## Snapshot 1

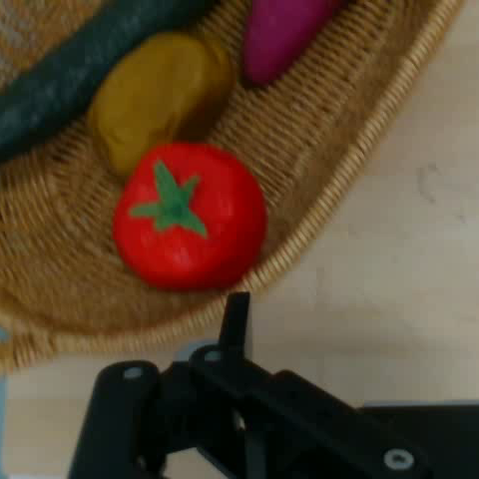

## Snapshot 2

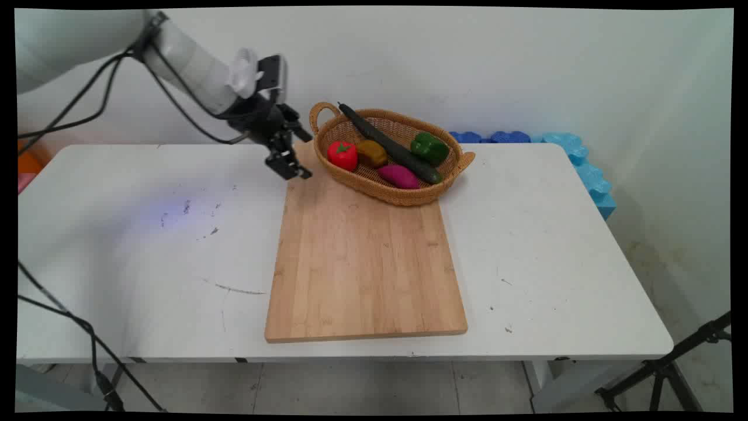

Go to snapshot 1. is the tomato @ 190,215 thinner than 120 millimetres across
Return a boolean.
True

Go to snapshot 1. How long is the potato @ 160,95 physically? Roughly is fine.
80 millimetres

